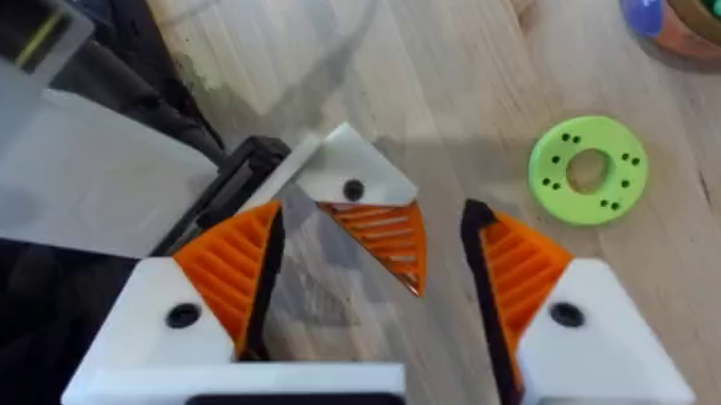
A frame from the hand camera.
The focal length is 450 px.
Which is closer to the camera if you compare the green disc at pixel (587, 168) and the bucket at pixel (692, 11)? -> the bucket
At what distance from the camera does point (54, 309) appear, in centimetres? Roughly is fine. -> 138cm
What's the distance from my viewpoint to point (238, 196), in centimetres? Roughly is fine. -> 21cm
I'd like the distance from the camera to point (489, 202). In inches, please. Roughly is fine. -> 15in
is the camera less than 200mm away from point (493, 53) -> nope
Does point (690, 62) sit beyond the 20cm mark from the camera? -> yep
